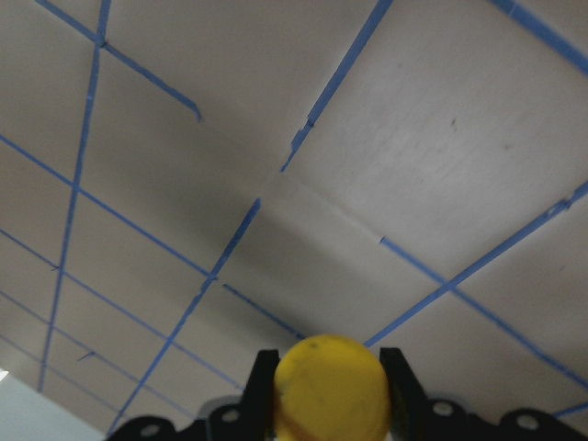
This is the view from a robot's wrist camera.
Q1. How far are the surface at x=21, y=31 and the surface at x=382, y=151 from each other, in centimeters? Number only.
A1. 43.3

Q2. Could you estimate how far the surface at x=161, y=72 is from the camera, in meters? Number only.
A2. 0.458

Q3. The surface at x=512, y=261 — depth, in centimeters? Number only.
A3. 45.5

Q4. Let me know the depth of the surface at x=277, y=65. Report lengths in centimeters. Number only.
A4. 41.0

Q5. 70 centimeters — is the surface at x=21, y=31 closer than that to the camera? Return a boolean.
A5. true

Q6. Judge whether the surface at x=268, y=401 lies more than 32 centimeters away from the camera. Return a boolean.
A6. false

